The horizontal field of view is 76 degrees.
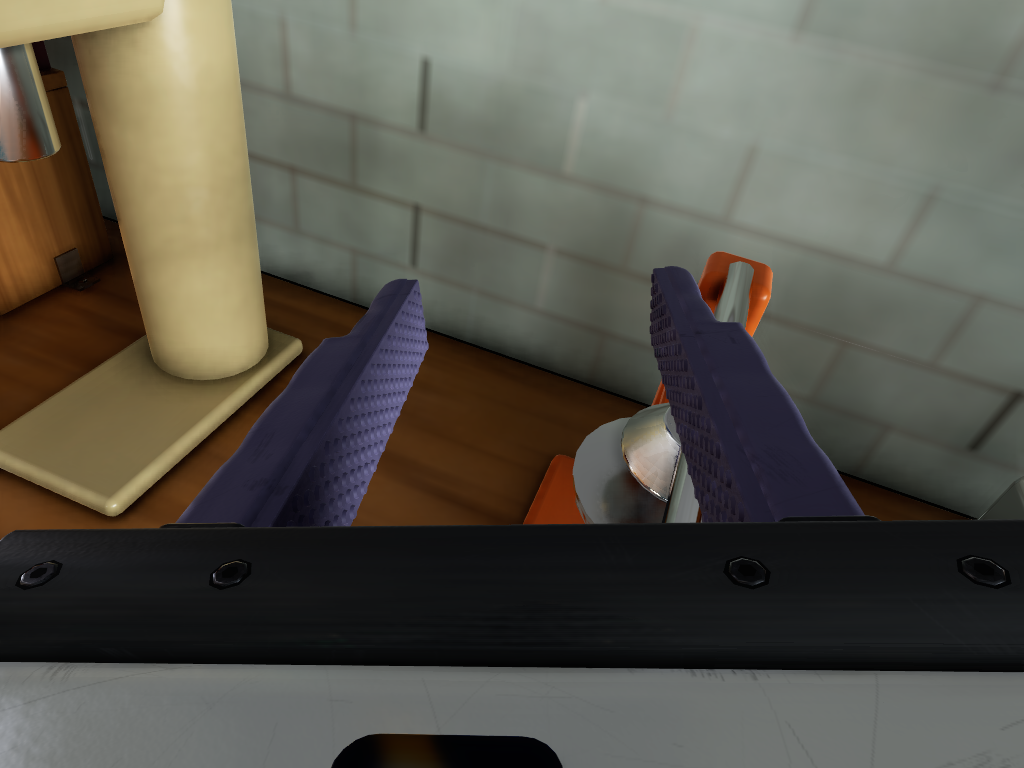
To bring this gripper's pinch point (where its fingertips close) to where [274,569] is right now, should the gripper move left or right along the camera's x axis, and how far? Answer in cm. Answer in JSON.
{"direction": "left", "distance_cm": 3.5}

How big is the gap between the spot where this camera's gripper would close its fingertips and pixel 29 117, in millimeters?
379

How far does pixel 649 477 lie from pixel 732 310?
0.12m

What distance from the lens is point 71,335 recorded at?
2.223 ft

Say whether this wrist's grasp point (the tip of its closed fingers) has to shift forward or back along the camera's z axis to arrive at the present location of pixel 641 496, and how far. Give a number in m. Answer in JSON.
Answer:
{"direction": "forward", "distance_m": 0.144}

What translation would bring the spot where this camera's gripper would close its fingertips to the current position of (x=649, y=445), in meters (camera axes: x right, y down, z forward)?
(0.062, 0.055, 0.124)

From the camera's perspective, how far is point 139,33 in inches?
17.19

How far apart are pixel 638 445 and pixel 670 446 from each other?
0.02m

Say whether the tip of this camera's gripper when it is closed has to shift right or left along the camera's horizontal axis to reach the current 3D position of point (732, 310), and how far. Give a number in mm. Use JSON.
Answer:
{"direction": "right", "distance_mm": 120}

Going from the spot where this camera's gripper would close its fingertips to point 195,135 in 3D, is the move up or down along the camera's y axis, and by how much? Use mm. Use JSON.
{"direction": "up", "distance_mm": 163}

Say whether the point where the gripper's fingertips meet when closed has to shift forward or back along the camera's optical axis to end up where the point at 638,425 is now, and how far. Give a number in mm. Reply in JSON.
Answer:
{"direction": "forward", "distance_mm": 138}

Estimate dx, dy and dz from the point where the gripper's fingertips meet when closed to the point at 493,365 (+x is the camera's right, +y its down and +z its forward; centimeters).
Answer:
(-2.9, 0.3, 53.8)

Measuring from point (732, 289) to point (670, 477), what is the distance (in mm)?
139

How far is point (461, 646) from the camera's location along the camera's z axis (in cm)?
6.5

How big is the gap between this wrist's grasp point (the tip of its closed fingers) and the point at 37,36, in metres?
0.36

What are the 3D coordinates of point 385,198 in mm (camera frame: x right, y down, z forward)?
(-136, -199, 699)

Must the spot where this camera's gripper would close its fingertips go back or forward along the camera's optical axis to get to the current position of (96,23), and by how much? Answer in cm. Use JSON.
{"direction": "forward", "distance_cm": 18.6}

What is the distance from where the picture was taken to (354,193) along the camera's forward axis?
2.327ft

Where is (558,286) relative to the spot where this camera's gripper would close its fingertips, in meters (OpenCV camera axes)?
(0.041, -0.079, 0.480)

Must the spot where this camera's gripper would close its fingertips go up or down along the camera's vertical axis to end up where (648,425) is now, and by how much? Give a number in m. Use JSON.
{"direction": "down", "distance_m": 0.045}
